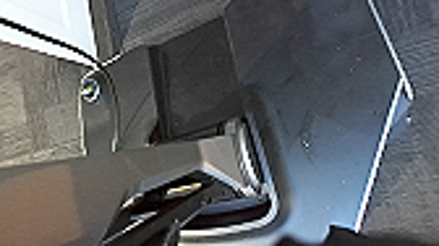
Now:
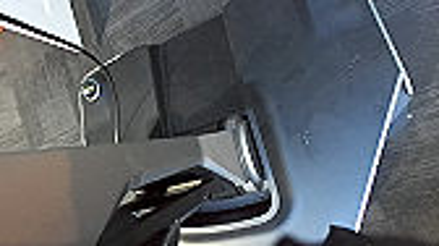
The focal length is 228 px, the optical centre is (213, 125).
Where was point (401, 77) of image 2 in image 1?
[401, 82]
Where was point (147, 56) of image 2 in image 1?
[147, 56]
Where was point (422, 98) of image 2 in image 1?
[422, 103]
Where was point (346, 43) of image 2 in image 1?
[347, 46]
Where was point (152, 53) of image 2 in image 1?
[152, 54]
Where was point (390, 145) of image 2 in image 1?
[390, 147]
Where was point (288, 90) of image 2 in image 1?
[288, 93]
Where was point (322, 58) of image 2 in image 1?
[323, 62]
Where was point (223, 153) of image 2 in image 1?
[222, 158]
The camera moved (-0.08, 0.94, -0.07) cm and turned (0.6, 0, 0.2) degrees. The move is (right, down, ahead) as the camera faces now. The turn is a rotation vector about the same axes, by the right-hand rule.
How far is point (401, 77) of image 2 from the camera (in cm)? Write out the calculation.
In image 1: (401, 82)
Lens distortion: small
With the camera's turn undone = (401, 82) rotated by (-0.6, 0, -0.2) degrees = (400, 84)
Parallax in y = 84 - 77 = 7 px, too small to triangulate
Estimated depth ≈ 33.4 cm
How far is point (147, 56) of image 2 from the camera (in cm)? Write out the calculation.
In image 1: (147, 56)
Lens distortion: small
With the camera's turn undone = (147, 56) rotated by (-0.6, 0, -0.2) degrees = (147, 59)
Parallax in y = 59 - 56 = 3 px, too small to triangulate
Estimated depth ≈ 52.5 cm
